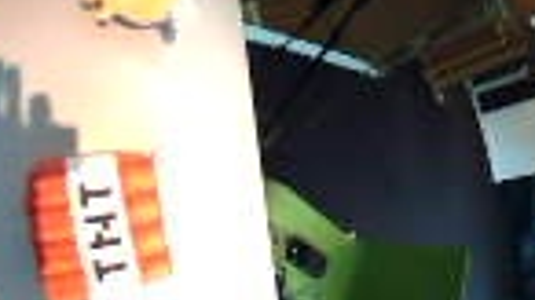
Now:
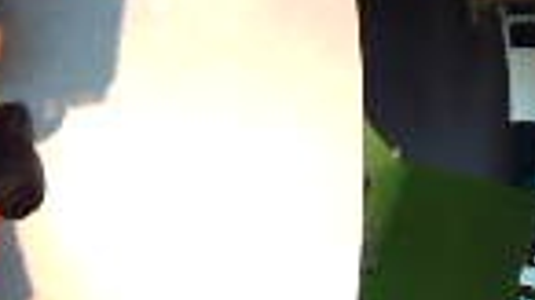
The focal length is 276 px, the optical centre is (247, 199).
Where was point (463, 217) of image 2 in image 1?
[407, 283]
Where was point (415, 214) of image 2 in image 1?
[370, 286]
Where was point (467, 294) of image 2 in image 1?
out of view
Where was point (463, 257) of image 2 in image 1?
out of view
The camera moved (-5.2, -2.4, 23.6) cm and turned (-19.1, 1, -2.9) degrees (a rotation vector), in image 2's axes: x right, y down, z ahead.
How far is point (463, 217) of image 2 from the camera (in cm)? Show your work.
Match in image 1: (407, 283)
Lens distortion: too large to triangulate
Depth by eye ~ 53.0 cm
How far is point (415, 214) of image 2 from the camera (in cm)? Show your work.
Match in image 1: (370, 286)
Lens distortion: too large to triangulate
Depth by eye ~ 61.1 cm
